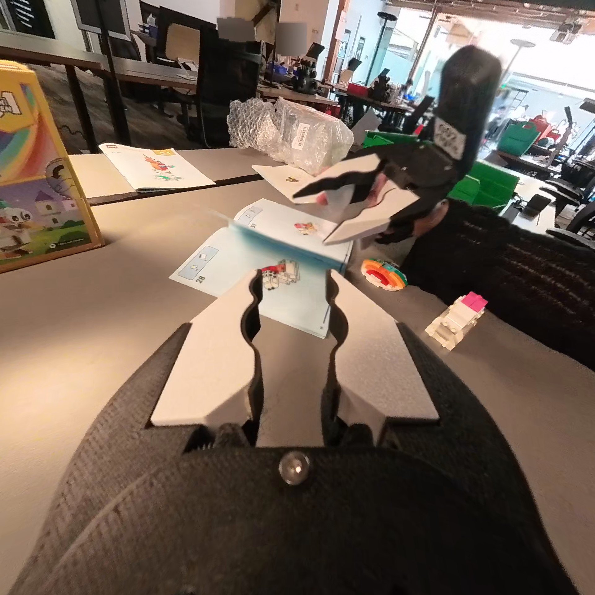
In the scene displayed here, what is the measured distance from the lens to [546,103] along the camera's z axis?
4186 millimetres

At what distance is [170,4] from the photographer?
467.2 cm

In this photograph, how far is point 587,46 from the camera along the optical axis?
12.823 feet

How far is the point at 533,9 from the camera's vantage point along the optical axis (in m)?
4.110

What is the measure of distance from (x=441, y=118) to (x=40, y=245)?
0.390m

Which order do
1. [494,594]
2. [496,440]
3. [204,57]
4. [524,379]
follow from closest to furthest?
[494,594] → [496,440] → [524,379] → [204,57]

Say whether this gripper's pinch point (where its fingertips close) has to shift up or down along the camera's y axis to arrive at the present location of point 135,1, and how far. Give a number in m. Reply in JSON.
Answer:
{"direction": "up", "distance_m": 5.327}

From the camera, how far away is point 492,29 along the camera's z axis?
4.594m

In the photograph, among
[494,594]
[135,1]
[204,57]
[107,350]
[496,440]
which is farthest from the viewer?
[135,1]

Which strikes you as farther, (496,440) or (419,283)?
(419,283)

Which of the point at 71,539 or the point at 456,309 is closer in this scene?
the point at 71,539

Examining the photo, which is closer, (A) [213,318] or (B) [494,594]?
(B) [494,594]

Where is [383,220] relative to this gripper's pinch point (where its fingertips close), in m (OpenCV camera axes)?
(0.080, -0.057, 0.083)

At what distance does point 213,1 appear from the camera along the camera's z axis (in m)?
4.940

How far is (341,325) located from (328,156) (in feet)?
1.734

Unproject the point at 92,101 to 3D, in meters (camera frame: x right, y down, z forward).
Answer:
(-2.714, -2.603, 3.310)

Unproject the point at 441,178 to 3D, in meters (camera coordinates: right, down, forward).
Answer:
(0.142, -0.117, 0.246)

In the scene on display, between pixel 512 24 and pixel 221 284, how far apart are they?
291.83 inches

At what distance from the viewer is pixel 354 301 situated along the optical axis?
106 mm

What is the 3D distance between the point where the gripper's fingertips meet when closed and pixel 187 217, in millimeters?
265

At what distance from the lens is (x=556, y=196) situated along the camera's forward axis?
5.448ft

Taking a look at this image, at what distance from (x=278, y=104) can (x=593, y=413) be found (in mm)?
721

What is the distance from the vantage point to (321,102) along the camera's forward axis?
286.6cm

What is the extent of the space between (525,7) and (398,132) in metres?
3.022

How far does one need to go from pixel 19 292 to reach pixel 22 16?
777.9 centimetres

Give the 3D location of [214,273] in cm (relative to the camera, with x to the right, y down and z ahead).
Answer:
(-9.1, -2.6, 27.5)

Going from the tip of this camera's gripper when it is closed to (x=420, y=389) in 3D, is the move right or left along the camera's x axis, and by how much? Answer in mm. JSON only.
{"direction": "right", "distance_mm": 34}
